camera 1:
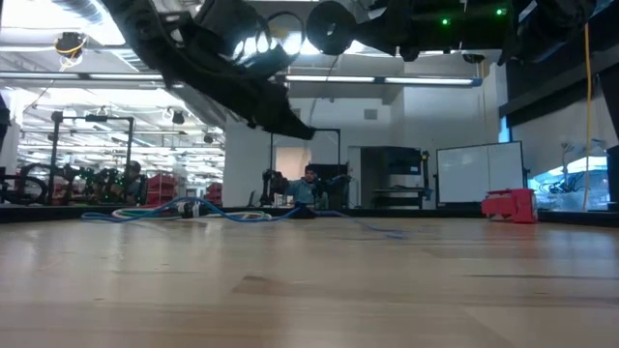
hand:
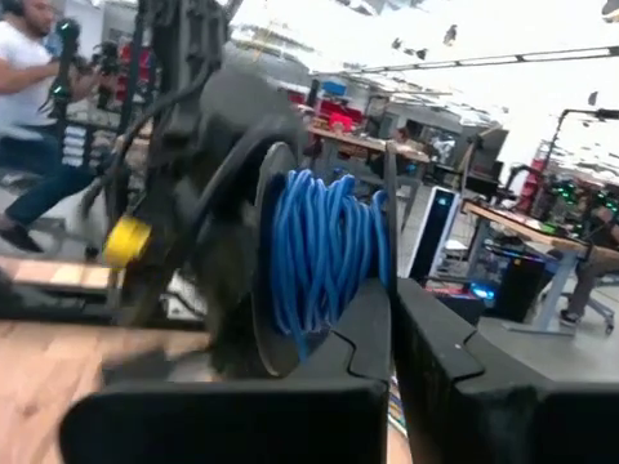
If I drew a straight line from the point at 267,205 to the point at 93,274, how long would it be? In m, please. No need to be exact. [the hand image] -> The 3D distance between the point at 267,205 and the point at 93,274 comes to 0.7 m.
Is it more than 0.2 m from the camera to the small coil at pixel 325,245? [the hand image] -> No.
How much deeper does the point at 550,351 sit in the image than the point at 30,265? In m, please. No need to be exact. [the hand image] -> Relative to the point at 30,265, the point at 550,351 is further back by 2.0 m.
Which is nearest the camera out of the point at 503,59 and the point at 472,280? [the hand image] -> Of the point at 472,280 and the point at 503,59, the one nearer the lens is the point at 472,280.
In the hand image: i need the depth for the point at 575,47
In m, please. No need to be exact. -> The point at 575,47 has a depth from the camera of 3.8 m.
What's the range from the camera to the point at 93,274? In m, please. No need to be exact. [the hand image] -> The distance between the lens and the point at 93,274 is 0.7 m.
